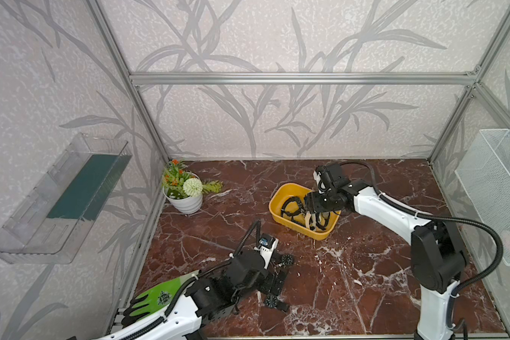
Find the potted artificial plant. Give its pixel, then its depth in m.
(183, 189), 0.941 m
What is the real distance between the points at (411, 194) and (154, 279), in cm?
98.5
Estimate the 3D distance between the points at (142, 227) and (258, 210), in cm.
45.3
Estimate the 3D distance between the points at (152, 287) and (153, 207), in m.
0.362
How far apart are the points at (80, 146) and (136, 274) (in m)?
0.436
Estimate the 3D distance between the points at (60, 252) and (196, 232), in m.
0.481
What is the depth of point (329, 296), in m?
0.862
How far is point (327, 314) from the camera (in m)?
0.827
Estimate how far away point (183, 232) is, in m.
1.006
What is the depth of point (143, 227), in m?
1.074
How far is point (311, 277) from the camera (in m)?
0.900
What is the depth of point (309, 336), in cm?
79.1
